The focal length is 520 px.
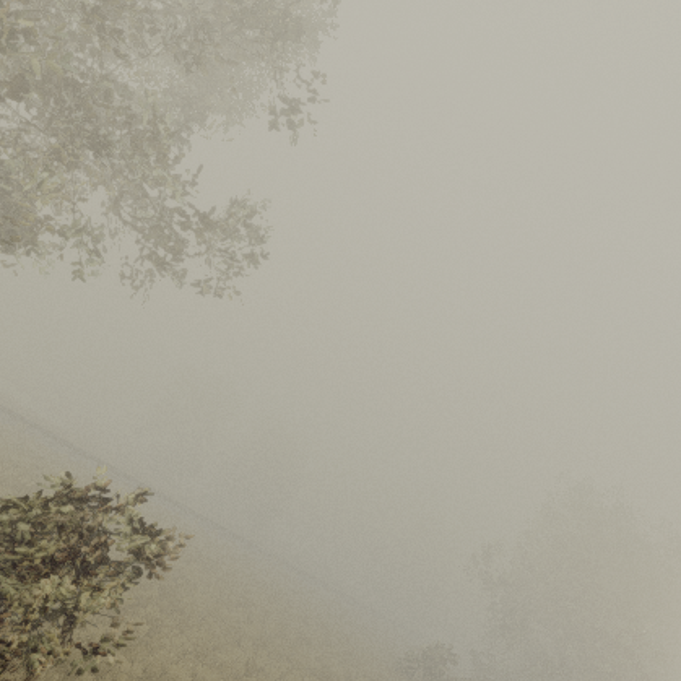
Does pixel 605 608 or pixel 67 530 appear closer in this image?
pixel 67 530

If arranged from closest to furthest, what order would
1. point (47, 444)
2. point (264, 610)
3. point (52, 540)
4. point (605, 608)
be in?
1. point (52, 540)
2. point (264, 610)
3. point (605, 608)
4. point (47, 444)

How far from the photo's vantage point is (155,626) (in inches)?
618

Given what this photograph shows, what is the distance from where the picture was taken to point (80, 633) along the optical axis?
12470mm

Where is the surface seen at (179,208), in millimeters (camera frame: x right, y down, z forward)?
(-3898, -3322, 13567)

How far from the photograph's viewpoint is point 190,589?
21540 mm

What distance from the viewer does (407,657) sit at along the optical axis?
106 ft

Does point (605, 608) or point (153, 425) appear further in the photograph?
point (153, 425)

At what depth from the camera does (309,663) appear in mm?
21554

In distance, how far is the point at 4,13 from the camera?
8.29 meters

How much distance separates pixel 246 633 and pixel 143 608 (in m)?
4.77

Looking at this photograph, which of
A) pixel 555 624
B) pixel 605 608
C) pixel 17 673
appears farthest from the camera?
pixel 555 624

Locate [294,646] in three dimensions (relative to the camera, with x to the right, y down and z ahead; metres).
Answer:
(-1.76, 13.33, 23.81)

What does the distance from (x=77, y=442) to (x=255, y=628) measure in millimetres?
30955

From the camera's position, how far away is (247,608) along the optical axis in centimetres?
2519

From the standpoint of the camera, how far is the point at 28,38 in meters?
8.63

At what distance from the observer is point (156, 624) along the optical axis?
55.6 ft

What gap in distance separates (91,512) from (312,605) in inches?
1350

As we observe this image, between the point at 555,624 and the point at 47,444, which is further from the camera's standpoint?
the point at 555,624
